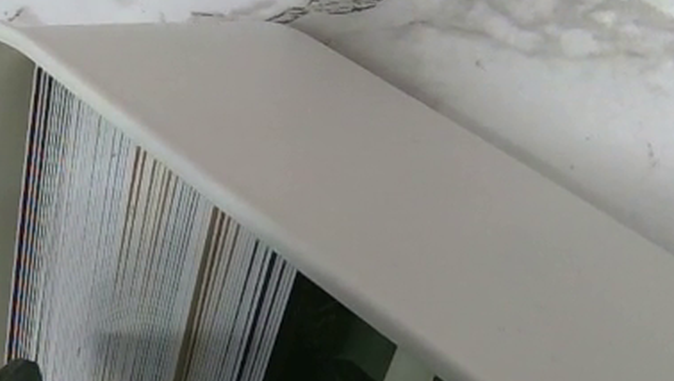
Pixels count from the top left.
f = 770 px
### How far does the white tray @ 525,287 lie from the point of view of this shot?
115 millimetres

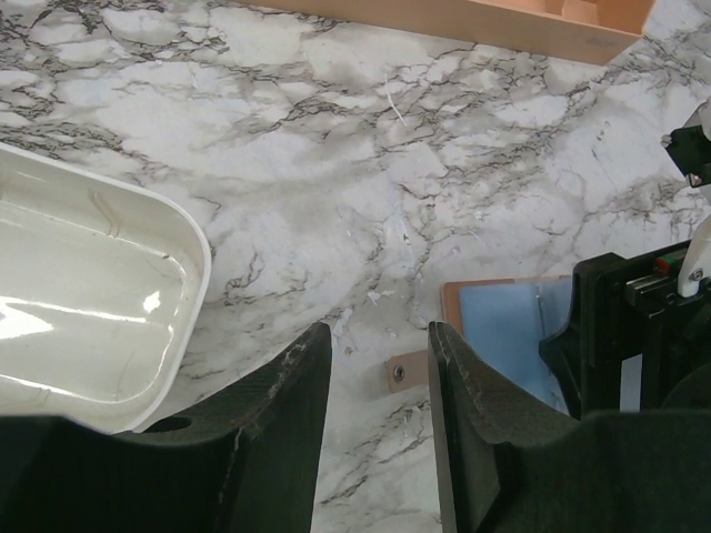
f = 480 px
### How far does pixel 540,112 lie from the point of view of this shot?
377 millimetres

